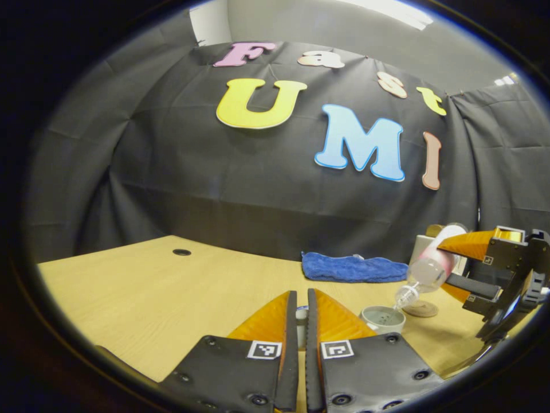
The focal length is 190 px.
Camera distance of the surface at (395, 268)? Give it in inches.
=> approx. 19.2 inches
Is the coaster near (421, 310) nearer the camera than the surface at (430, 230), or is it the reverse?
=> the coaster near (421, 310)
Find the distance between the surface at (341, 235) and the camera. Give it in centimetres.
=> approx. 63.3 centimetres
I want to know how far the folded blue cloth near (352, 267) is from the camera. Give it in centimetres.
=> approx. 52.0 centimetres
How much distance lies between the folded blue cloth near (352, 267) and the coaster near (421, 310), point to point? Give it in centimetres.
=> approx. 29.6 centimetres
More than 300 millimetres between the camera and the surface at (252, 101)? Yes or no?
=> yes
